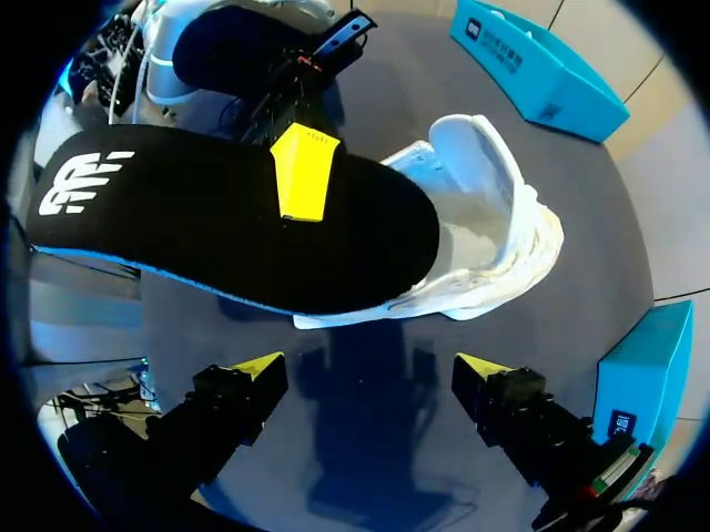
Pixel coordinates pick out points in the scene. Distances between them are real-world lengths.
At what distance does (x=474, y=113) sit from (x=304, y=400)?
1.428 ft

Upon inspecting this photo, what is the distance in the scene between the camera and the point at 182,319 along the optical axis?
211 mm

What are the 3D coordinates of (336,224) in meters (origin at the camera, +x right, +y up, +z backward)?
(-0.015, 0.021, -0.099)

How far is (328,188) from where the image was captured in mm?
97

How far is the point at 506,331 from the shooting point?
21.4cm

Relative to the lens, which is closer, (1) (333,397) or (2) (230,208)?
(2) (230,208)

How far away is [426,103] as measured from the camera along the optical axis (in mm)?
267

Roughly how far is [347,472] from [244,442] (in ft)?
0.667

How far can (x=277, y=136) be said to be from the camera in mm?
82

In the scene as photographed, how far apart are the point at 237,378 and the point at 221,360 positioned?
0.188 m

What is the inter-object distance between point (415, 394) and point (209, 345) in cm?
22.8

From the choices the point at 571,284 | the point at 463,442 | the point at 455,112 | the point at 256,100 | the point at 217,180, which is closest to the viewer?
the point at 217,180

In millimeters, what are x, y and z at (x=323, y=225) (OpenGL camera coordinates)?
(-20, 20, -97)

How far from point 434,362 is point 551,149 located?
38.8 cm

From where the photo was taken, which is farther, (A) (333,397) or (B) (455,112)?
(B) (455,112)

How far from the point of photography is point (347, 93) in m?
0.269

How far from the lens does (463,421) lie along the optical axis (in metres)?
0.197

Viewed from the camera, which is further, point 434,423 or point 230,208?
point 434,423

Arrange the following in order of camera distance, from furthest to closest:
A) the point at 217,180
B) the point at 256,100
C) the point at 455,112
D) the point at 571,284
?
1. the point at 455,112
2. the point at 571,284
3. the point at 256,100
4. the point at 217,180

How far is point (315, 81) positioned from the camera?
91 millimetres

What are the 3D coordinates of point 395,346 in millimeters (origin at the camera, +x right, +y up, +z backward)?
(23, -70, -212)

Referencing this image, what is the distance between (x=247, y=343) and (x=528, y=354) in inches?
12.06

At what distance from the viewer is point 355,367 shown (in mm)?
208
